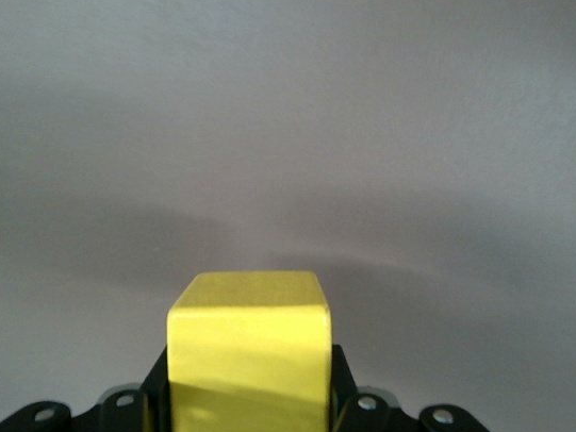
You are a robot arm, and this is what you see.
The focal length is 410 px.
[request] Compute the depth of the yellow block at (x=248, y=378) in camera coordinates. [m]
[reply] The yellow block at (x=248, y=378) appears at a camera distance of 0.123 m.
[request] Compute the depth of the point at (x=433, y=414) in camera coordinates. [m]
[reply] The point at (x=433, y=414) appears at a camera distance of 0.108 m.
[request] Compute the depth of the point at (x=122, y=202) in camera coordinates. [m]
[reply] The point at (x=122, y=202) appears at a camera distance of 0.256 m.
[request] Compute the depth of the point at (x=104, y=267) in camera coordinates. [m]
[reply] The point at (x=104, y=267) appears at a camera distance of 0.268 m.
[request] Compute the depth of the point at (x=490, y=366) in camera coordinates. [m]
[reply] The point at (x=490, y=366) appears at a camera distance of 0.268 m.
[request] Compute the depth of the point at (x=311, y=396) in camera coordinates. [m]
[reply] The point at (x=311, y=396) appears at a camera distance of 0.124 m.
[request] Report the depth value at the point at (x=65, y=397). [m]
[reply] The range from the camera to the point at (x=65, y=397) is 0.296 m.
